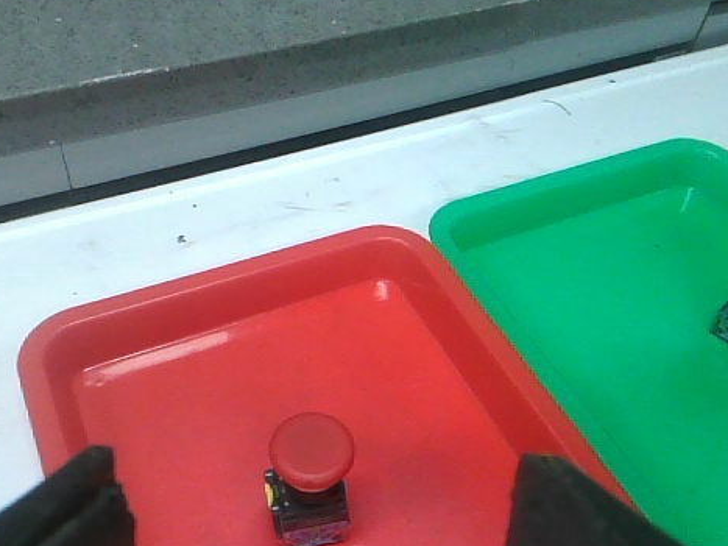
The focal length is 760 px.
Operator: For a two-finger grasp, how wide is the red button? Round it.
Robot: 4cm
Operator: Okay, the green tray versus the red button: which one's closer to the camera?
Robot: the red button
